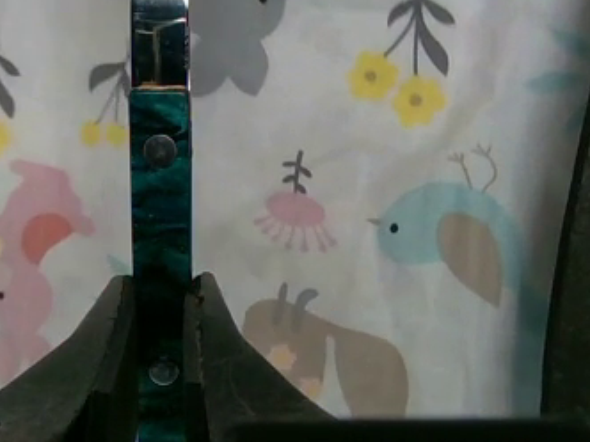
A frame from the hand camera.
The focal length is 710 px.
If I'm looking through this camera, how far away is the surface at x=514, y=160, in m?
approx. 0.201 meters
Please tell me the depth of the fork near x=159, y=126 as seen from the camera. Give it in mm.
approx. 131 millimeters
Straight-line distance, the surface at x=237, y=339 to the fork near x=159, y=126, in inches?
approx. 1.8 inches
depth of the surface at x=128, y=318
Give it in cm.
approx. 11.6 centimeters
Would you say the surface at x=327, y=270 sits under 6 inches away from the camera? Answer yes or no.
no
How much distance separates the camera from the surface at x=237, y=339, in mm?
approx. 108 millimeters
